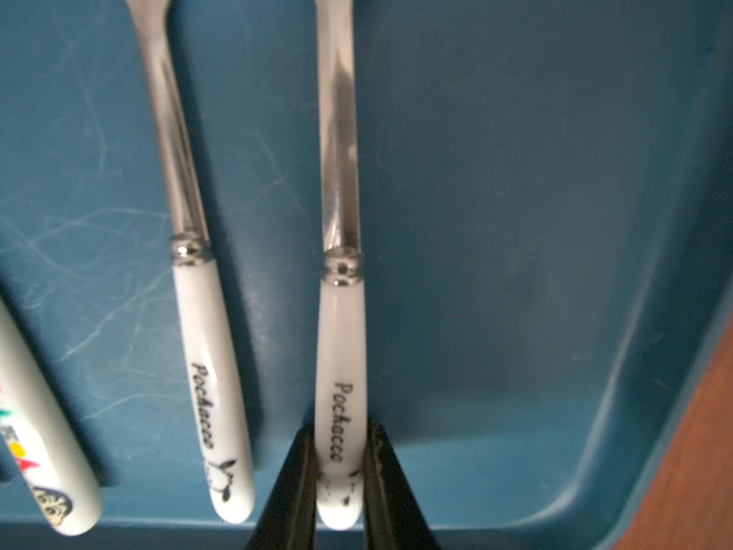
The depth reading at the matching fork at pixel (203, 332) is 72 millimetres.
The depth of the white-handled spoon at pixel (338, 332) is 73 millimetres.
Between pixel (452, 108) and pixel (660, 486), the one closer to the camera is pixel (452, 108).
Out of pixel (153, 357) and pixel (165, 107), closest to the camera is pixel (165, 107).
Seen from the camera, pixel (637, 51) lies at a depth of 64 millimetres.
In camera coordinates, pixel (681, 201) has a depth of 75 millimetres.
